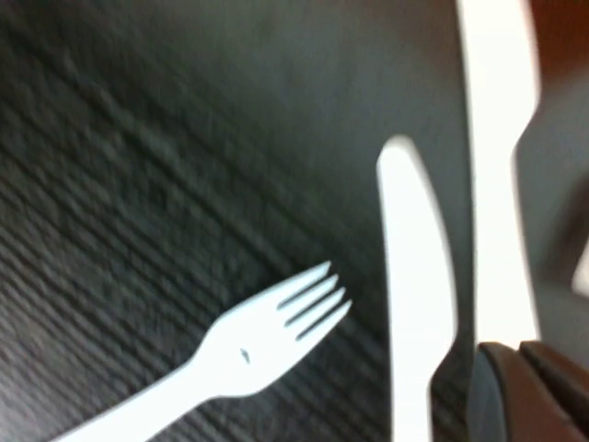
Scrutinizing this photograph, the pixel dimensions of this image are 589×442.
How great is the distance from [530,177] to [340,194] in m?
0.068

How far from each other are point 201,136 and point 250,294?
57 millimetres

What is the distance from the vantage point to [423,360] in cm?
20.1

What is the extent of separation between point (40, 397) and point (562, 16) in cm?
22.5

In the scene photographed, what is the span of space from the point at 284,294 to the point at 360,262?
0.029 metres

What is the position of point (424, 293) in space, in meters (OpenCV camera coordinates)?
(0.047, 0.022, 0.200)

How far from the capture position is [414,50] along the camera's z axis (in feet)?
0.630

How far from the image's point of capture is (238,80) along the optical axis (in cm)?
18.8

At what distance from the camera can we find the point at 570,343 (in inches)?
8.21

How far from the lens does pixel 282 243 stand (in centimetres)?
19.5

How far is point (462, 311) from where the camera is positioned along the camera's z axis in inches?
7.99

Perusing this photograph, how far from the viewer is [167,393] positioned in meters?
0.191

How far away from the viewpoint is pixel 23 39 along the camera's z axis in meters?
0.182

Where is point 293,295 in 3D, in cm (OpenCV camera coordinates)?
(0.0, 2.1, 19.3)

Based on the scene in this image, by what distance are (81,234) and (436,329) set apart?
0.128 m

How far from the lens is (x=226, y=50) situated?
18.6cm

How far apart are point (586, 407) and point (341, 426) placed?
0.119 m

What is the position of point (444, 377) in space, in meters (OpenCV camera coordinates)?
(0.055, 0.052, 0.203)
